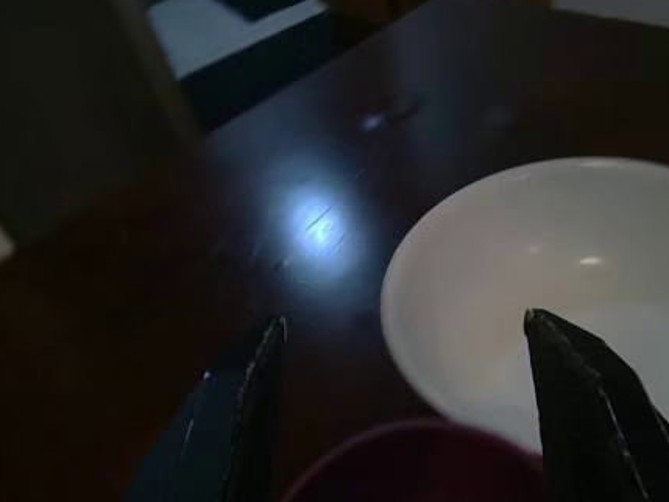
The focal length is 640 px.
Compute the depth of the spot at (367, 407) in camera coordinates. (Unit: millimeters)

274 millimeters

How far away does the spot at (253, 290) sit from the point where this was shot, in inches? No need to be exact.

14 inches

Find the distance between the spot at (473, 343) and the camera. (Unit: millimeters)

263 millimeters

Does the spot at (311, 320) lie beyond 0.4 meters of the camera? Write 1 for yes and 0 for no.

0

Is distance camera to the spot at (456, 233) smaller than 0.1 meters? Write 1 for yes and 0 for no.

0

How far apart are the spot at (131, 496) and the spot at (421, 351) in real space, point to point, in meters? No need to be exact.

0.18 meters

